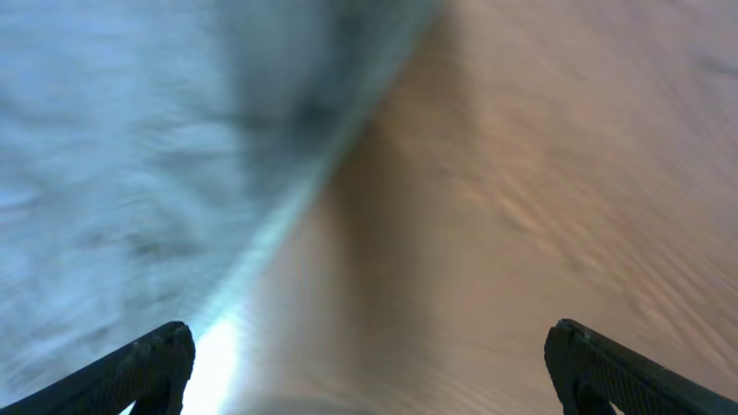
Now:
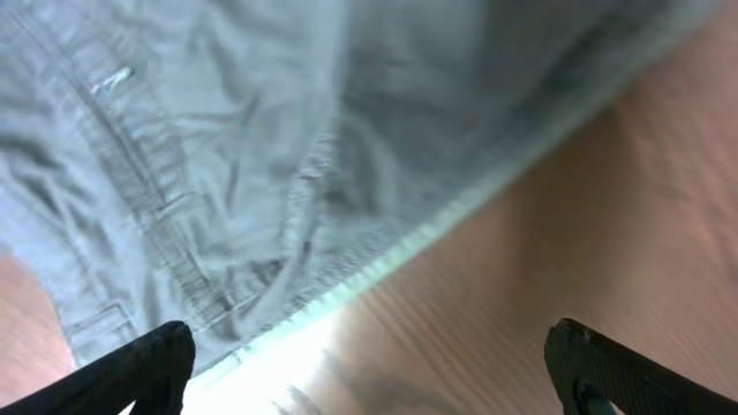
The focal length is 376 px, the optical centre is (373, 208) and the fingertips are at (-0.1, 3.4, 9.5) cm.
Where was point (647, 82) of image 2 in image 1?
[391, 99]
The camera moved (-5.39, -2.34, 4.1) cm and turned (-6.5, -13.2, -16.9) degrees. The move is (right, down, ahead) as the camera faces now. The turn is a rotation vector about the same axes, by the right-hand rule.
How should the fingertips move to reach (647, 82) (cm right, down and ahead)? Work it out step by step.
In image 1: (391, 99)
Lens distortion: small
With the camera's turn undone = (391, 99) rotated by (6.5, 13.2, 16.9) degrees = (523, 69)
Shift in x = 523 - 647 = -124 px
Pixels from centre = 523 - 373 = 150 px
Depth = (focal length * move right - pixels from centre * move ahead) / shift = (376 * (-5.39) - 150 * 4.1) / (-124) = (-2026.64 - 615) / (-124) = -2641.64 / (-124) = 21.3 cm
Right of the camera ~ 15.8 cm
Down from the camera ~ -7.2 cm
From the fingertips = (right, down, depth) - fingertips = (15.8, -7.2, 21.3) - (-0.1, 3.4, 9.5) = (15.9, -10.6, 11.8) cm
Would the fingertips close on that exact spot? no
